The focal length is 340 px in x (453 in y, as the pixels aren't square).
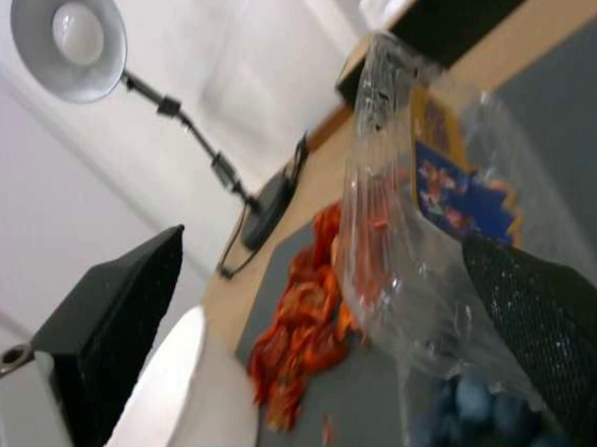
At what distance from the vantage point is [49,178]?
102.1 cm

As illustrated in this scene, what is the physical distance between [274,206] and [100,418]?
56.3 centimetres

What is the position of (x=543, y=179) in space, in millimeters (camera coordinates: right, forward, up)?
(159, 218, 21)

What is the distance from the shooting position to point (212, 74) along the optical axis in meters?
0.718

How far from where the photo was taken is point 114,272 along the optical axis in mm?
89

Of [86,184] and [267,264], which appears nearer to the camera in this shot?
[267,264]

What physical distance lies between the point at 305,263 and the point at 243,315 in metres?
0.193

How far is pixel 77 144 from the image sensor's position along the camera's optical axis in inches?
41.92

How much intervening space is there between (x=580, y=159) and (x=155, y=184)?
40.45 inches

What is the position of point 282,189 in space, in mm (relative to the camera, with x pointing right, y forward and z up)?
(-31, 643, 49)

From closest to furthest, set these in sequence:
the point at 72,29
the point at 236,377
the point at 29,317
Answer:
the point at 236,377 → the point at 72,29 → the point at 29,317

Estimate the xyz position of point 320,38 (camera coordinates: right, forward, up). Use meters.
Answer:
(0.037, 0.574, 0.237)

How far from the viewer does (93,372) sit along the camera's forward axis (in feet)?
0.234

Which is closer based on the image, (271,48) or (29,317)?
(271,48)

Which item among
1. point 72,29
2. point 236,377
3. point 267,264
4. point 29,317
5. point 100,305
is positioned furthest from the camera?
point 29,317

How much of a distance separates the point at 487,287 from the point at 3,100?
131.7cm

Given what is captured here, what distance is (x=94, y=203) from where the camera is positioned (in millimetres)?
1077

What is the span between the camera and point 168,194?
1.033m

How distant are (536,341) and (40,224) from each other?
1230 mm

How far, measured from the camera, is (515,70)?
0.980 ft

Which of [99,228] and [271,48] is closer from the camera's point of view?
[271,48]

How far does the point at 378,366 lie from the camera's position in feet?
0.823

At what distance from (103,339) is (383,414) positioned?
19.8 cm
